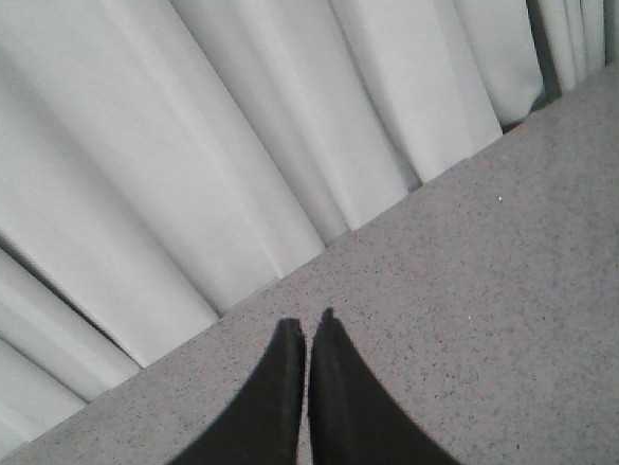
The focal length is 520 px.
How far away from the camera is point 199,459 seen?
0.066 metres

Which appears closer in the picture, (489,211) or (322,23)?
(322,23)

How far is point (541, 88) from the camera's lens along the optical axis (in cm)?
71.6

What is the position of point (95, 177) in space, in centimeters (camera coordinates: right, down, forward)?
(-21.1, -5.5, 51.6)

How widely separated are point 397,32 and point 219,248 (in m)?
0.309

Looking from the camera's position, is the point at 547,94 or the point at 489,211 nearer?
the point at 489,211

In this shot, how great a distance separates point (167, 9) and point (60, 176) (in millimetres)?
181

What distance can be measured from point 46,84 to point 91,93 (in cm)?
3.8

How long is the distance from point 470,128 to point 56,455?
604 mm

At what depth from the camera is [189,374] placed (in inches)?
23.35

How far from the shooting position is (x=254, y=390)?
0.083 meters

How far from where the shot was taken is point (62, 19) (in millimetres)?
448

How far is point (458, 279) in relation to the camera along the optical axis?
0.550m

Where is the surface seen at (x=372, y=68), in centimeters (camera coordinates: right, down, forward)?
(7.0, -18.2, 57.2)

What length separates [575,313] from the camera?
47.8 centimetres

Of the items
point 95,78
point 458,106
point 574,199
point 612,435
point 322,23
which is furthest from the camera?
point 458,106

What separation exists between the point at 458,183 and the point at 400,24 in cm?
21.2

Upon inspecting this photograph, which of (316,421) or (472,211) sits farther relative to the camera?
(472,211)

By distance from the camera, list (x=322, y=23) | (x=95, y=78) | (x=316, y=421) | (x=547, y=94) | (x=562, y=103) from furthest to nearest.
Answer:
1. (x=547, y=94)
2. (x=562, y=103)
3. (x=322, y=23)
4. (x=95, y=78)
5. (x=316, y=421)

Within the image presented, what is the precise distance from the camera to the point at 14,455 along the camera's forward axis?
602 mm

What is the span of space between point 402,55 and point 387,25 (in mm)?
38

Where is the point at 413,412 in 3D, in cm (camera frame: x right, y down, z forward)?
(9.1, 15.8, 47.0)

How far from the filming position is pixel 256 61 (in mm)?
514
